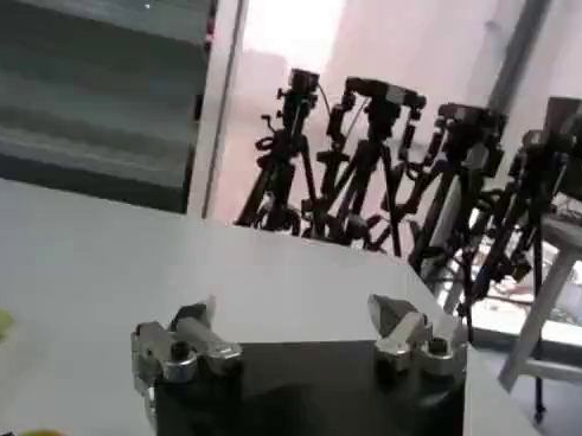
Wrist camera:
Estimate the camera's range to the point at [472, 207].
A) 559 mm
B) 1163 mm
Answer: B) 1163 mm
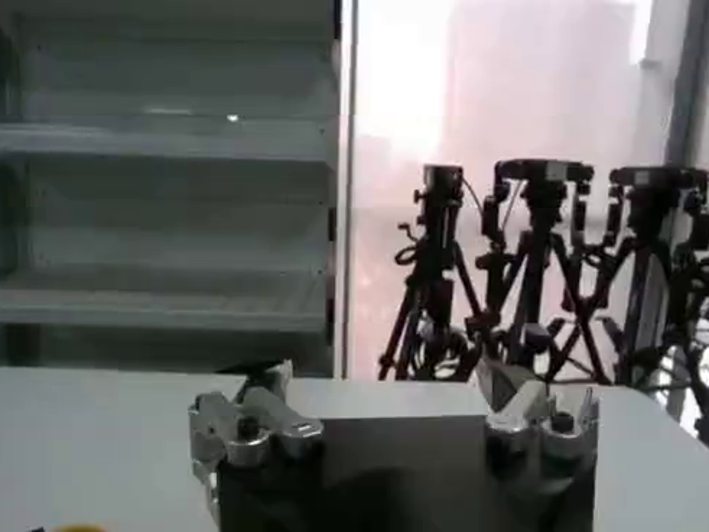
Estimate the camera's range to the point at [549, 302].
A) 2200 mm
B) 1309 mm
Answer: B) 1309 mm
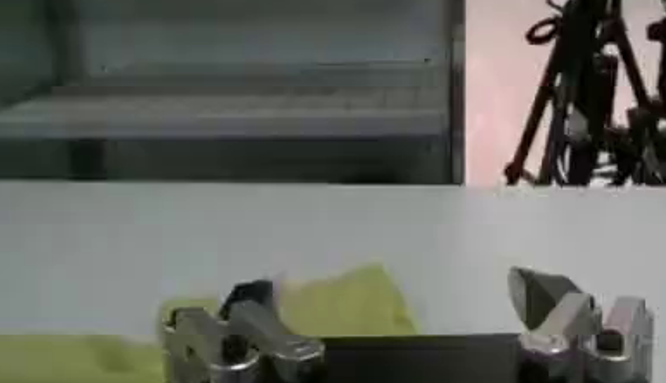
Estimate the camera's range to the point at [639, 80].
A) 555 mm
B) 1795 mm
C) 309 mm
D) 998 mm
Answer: D) 998 mm
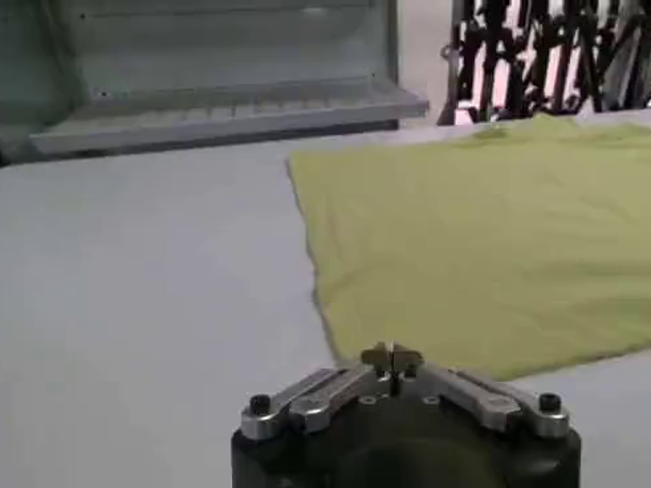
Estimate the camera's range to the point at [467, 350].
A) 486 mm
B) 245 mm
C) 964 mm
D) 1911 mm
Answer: B) 245 mm
